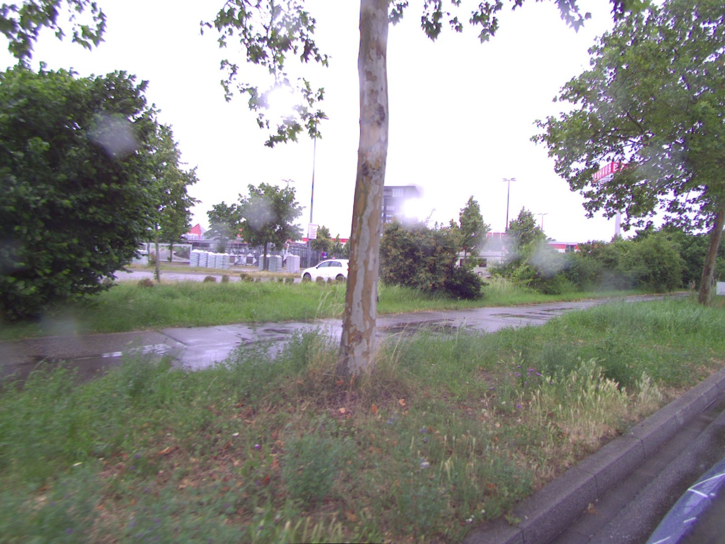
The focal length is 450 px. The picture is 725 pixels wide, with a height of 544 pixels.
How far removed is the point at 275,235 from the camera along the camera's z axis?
35962 millimetres

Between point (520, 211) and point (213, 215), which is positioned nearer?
point (520, 211)

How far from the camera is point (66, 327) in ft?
25.5

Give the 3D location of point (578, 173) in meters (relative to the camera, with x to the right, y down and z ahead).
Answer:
(7.75, -3.39, 16.52)

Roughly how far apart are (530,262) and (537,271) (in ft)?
2.53

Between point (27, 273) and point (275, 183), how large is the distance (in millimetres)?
29074

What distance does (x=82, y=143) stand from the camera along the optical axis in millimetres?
7422

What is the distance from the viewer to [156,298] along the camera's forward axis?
11.8m

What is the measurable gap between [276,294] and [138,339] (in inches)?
277

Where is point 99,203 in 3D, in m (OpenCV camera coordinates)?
(-4.71, -1.17, 7.80)

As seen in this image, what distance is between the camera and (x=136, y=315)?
9095mm

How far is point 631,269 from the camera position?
29582mm

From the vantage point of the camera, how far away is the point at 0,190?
7.34 m

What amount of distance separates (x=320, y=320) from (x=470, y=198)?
29.8 m

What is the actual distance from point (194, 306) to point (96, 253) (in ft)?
9.37

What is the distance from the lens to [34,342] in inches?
276

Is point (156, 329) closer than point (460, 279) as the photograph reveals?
Yes

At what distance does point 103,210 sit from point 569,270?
2444cm

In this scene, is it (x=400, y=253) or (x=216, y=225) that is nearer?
(x=400, y=253)

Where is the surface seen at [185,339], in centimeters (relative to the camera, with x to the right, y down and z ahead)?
(-312, 113, 776)

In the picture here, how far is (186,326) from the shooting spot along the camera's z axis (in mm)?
9068

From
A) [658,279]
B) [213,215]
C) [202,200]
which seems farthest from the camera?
[213,215]

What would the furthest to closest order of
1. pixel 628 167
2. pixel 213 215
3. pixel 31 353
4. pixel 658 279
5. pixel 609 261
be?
pixel 213 215 → pixel 658 279 → pixel 609 261 → pixel 628 167 → pixel 31 353
